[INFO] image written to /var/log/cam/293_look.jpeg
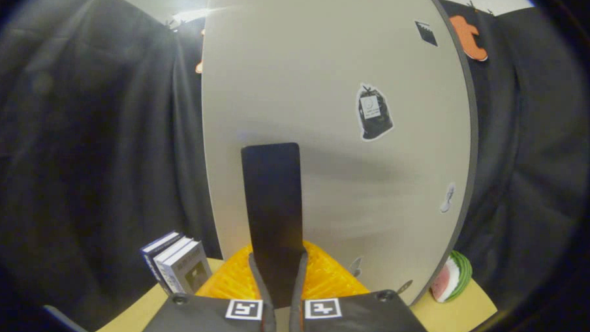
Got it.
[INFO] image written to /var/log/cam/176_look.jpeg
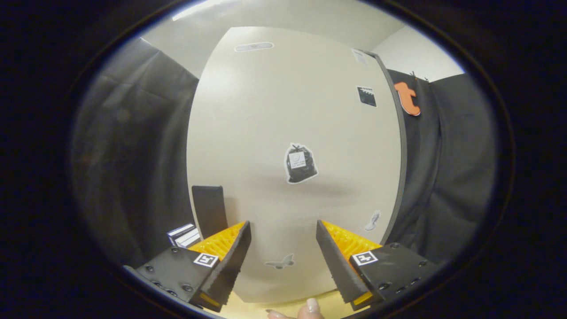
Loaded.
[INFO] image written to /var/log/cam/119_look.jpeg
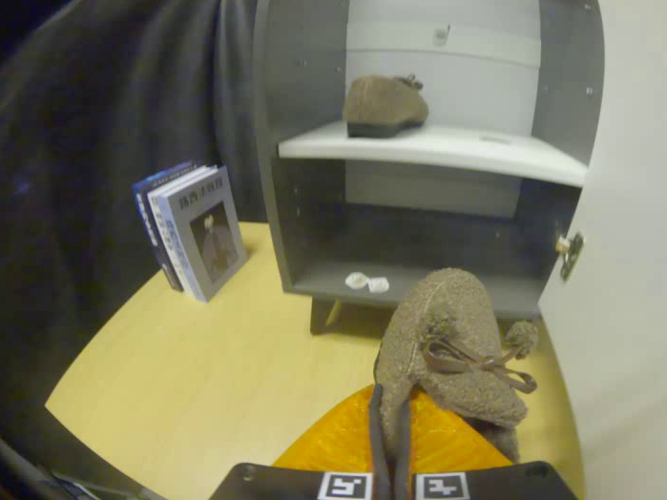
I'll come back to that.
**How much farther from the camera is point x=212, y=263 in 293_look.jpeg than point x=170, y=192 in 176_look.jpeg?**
13.4cm.

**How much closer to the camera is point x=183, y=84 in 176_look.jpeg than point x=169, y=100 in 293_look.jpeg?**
21.9cm.

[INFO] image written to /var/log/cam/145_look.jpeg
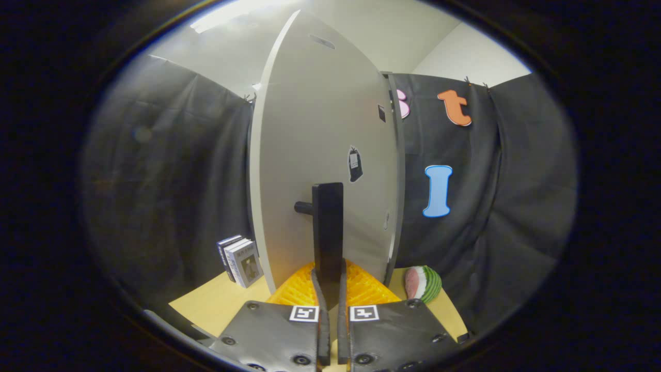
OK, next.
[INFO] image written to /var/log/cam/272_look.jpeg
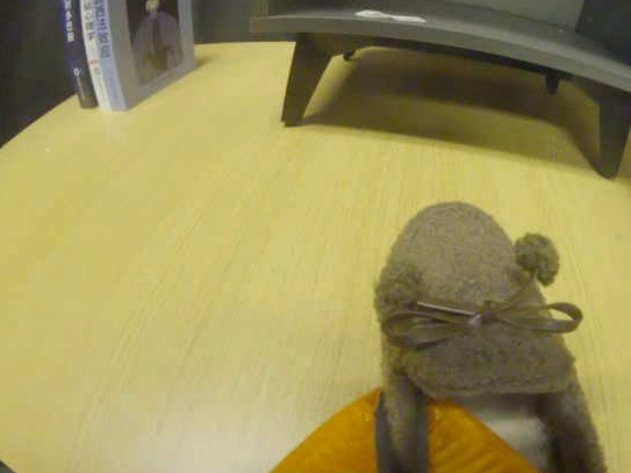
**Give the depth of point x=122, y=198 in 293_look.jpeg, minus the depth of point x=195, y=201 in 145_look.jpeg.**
-9.0cm.

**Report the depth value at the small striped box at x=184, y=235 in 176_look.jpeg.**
Approximately 39.2cm.

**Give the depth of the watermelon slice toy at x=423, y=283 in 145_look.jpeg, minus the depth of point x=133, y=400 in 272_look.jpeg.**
33.3cm.

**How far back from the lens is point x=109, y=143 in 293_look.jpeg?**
Approximately 52.1cm.

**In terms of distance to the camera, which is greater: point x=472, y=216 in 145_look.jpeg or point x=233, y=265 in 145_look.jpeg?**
Point x=472, y=216 in 145_look.jpeg.

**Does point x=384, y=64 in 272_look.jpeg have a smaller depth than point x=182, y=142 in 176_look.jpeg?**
Yes.

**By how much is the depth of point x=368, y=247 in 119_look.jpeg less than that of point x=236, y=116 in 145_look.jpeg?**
38.7cm.

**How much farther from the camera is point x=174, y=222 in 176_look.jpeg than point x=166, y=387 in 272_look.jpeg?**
41.2cm.

